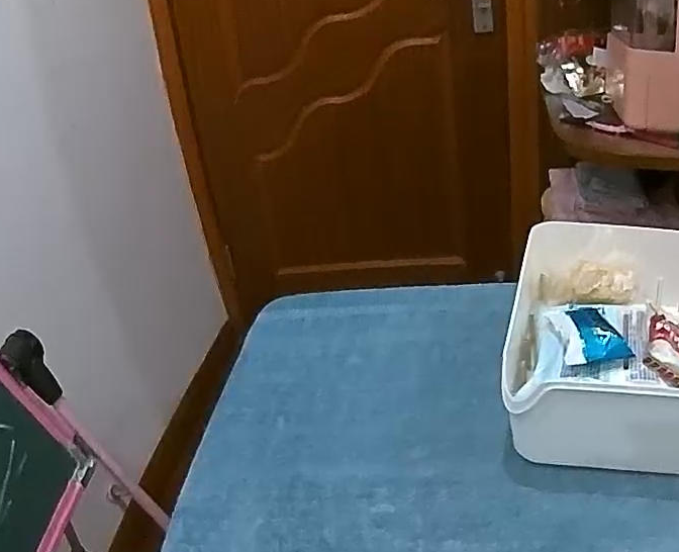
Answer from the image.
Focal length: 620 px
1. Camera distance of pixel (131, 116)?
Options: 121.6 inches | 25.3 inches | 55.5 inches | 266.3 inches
55.5 inches
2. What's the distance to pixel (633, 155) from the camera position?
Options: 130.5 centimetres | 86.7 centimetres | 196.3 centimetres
86.7 centimetres
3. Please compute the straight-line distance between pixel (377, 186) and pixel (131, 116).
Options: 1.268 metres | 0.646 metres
0.646 metres
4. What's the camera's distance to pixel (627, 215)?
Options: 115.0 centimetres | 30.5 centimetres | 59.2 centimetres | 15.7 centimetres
115.0 centimetres
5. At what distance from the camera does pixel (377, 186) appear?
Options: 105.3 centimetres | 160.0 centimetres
160.0 centimetres
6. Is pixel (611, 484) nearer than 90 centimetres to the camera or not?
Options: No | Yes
Yes
